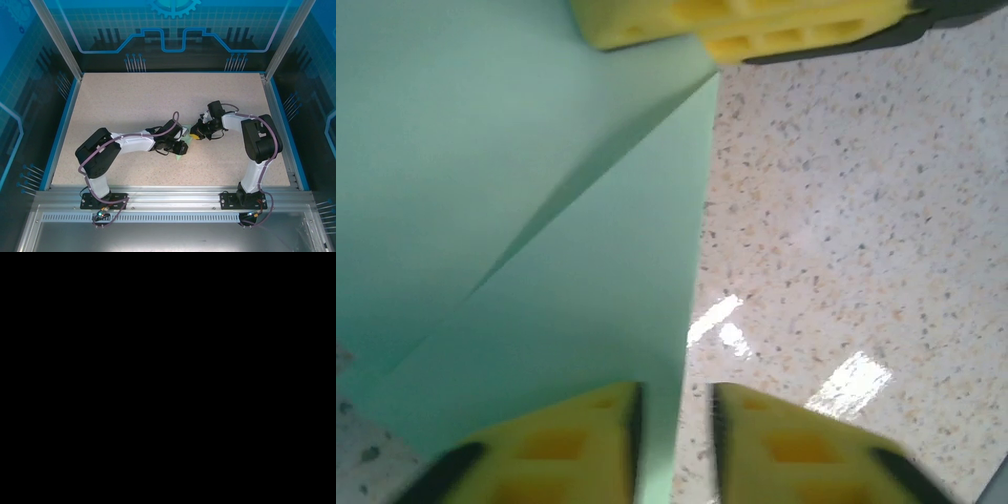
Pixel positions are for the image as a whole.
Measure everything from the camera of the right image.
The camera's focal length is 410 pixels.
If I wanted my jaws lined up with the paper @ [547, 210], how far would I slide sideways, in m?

Left 0.030 metres

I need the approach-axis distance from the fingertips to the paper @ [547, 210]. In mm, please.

19 millimetres

